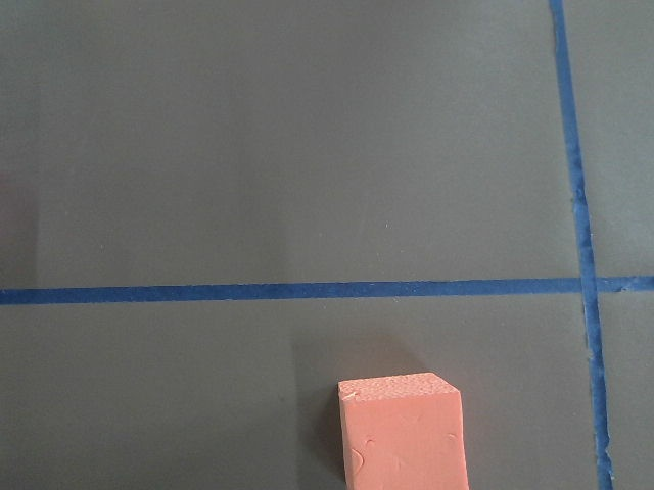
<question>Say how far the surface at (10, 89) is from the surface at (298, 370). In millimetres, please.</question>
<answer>264 mm</answer>
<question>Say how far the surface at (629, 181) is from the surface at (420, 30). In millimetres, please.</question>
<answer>173 mm</answer>
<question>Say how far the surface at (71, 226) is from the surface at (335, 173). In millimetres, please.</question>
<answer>173 mm</answer>
